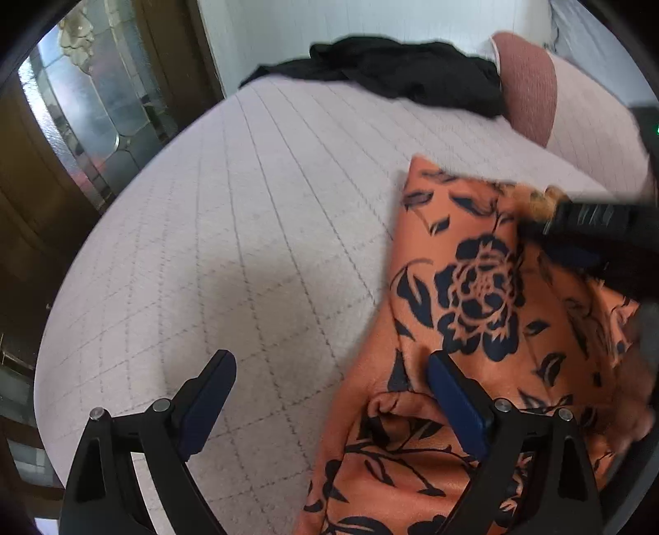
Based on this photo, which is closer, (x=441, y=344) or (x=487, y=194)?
(x=441, y=344)

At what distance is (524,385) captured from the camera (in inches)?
3.78

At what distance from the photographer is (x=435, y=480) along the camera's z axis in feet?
0.27

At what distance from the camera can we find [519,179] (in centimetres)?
20.9

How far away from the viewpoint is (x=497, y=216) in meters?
0.13

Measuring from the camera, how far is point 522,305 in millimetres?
114

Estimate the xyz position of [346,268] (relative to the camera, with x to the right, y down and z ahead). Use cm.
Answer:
(1.2, -0.9, 16.2)

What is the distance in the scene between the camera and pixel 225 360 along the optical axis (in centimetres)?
9.7

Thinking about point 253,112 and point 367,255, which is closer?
point 367,255

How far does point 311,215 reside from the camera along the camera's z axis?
187 millimetres

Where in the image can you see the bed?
(255, 230)

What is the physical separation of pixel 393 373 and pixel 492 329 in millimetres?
59

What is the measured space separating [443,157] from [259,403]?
0.892 ft

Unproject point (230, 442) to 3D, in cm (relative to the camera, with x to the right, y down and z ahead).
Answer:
(-5.4, 8.9, 11.3)

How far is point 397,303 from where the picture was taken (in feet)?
0.43

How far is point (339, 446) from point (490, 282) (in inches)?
4.58

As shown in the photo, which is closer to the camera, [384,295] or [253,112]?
[384,295]

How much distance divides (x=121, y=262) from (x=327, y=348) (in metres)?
0.22
